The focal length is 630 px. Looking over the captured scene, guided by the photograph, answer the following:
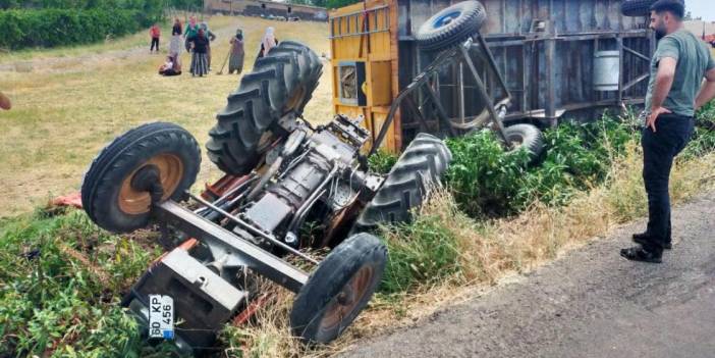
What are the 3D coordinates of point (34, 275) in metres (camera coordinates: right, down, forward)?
(-2.24, 0.67, 4.33)

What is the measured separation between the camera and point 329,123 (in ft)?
20.3

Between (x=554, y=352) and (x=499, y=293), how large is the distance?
0.78m

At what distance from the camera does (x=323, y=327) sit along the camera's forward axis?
3676mm

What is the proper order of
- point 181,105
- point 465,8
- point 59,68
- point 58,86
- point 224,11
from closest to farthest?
point 465,8, point 181,105, point 58,86, point 59,68, point 224,11

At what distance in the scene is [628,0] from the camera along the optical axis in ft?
31.1

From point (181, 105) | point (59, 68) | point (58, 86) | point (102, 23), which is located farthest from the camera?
point (102, 23)

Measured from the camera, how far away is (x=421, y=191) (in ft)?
17.6

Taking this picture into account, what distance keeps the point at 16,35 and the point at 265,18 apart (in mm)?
18113

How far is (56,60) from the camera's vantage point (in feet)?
88.3

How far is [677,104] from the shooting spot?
4434mm

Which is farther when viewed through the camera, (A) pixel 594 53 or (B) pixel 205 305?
(A) pixel 594 53

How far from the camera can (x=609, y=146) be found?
6996 millimetres

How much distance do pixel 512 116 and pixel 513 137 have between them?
0.90 meters

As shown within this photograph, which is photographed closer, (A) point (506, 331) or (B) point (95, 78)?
(A) point (506, 331)

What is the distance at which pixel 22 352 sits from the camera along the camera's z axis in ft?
12.3

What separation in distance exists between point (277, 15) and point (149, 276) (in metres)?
45.6

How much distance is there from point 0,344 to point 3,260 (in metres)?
1.33

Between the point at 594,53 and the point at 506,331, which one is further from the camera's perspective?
the point at 594,53

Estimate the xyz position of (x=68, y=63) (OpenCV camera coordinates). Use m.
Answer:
(-12.03, -4.80, 26.08)

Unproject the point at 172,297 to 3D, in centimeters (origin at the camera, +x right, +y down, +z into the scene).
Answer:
(-106, 68, 359)

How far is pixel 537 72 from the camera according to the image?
29.3ft

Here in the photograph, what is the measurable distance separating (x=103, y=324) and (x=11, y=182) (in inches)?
258
